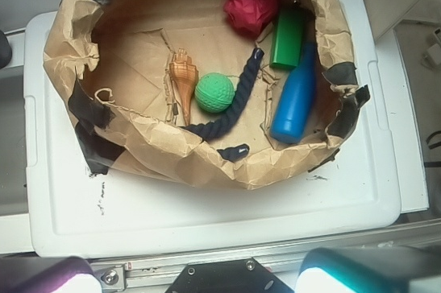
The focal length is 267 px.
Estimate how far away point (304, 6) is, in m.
0.242
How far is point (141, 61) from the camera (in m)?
0.301
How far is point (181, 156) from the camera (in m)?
0.178
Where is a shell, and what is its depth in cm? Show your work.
Pixel: (181, 76)
Opposite edges: (174, 89), (197, 81)
Size in the image = √((197 - 174)² + (89 - 81)²) = 24 px
True size ≈ 2.4 cm
Distance from the camera = focal length × true size / size in the image = 267 × 2.4 / 24 = 26.7 cm
